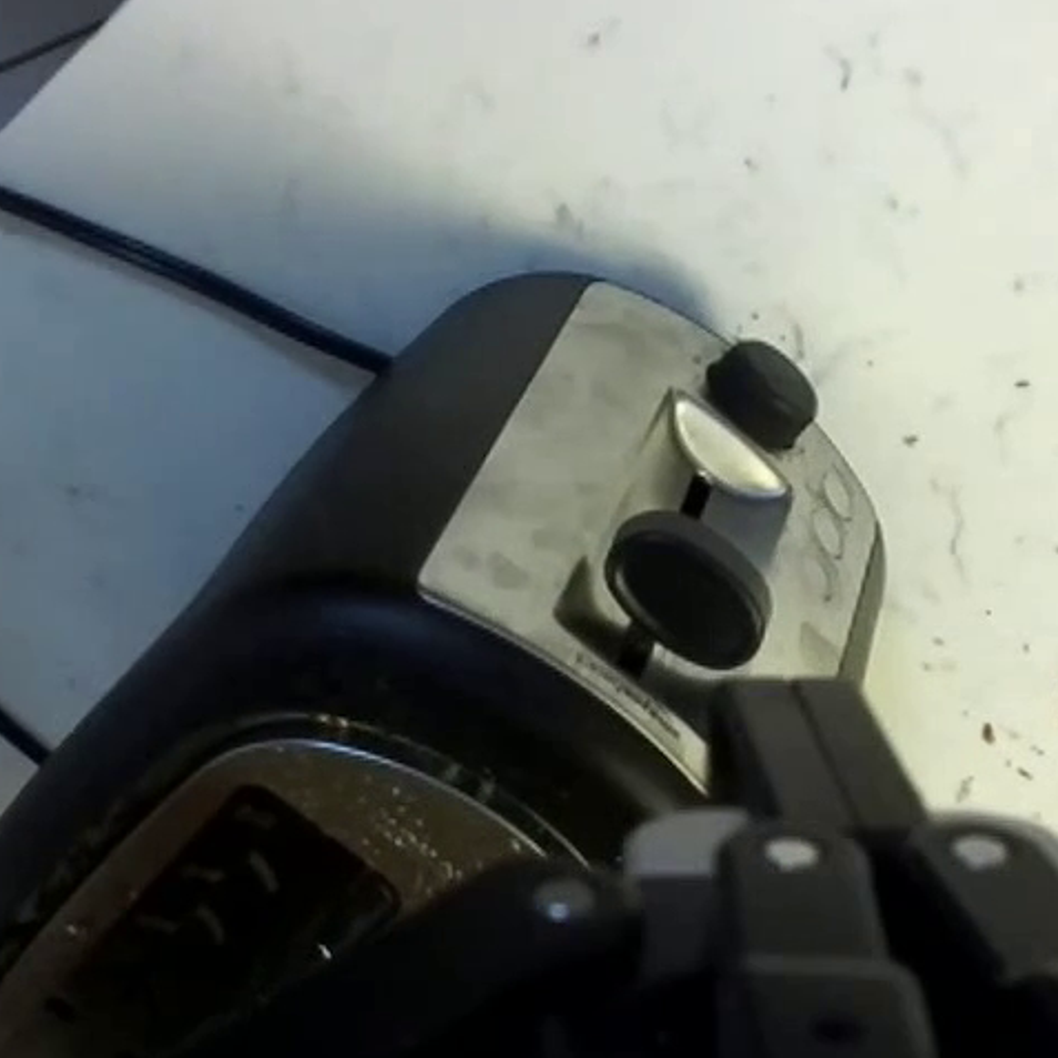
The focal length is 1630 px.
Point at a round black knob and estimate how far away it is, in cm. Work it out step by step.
Location: (682, 573)
Opposite edges: (609, 544), (765, 630)
Size in the image = √((765 − 609)² + (630 − 544)²) = 178 px
True size ≈ 3.5 cm
Depth = focal length × true size / size in the image = 1630 × 3.5 / 178 = 32.1 cm
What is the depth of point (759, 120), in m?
0.41
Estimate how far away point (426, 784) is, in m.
0.30
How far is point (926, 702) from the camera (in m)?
0.48
